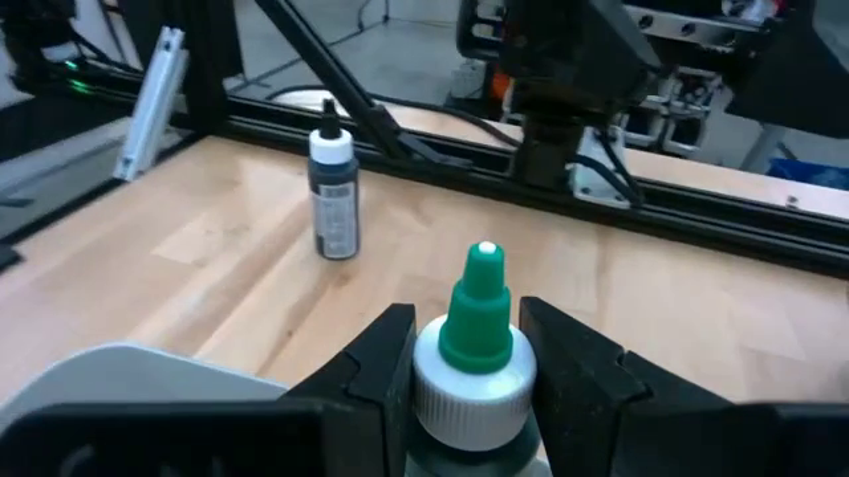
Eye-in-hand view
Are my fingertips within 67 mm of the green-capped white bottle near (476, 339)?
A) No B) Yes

B

